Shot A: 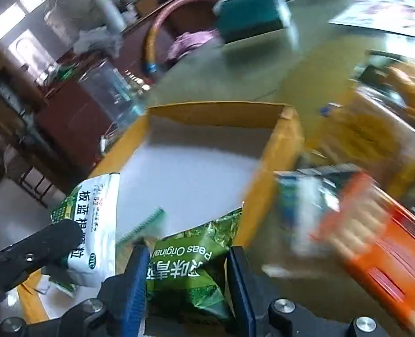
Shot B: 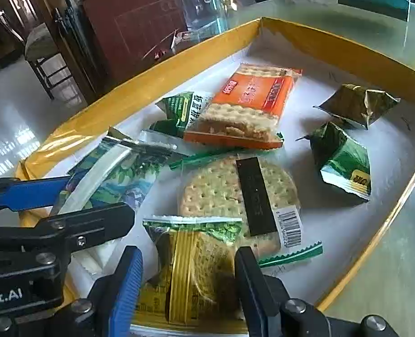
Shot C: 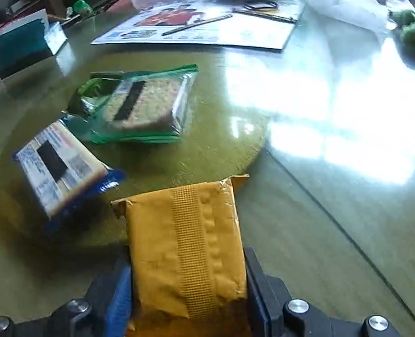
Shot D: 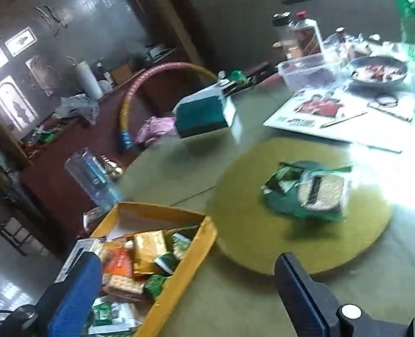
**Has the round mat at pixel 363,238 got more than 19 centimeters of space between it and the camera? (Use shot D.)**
yes

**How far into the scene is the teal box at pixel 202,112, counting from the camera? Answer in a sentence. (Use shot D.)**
Relative to the camera, the teal box at pixel 202,112 sits at a depth of 67.7 centimeters.

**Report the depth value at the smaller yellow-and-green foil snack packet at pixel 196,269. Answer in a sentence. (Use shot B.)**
The range from the camera to the smaller yellow-and-green foil snack packet at pixel 196,269 is 10.6 centimeters.

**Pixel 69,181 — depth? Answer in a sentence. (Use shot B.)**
The distance from the camera to pixel 69,181 comes out to 17.1 centimeters.

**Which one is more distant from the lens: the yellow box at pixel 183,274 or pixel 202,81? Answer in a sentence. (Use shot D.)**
Comparing how far the yellow box at pixel 183,274 and pixel 202,81 are from the camera, the farther is pixel 202,81.

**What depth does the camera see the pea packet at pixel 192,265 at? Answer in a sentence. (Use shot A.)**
In camera coordinates, the pea packet at pixel 192,265 has a depth of 9.9 centimeters.

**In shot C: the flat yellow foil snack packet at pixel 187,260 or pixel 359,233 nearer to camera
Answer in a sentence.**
Measured from the camera, the closer of the flat yellow foil snack packet at pixel 187,260 and pixel 359,233 is the flat yellow foil snack packet at pixel 187,260.

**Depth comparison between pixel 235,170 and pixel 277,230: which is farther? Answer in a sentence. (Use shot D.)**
Measured from the camera, the farther of pixel 235,170 and pixel 277,230 is pixel 235,170.

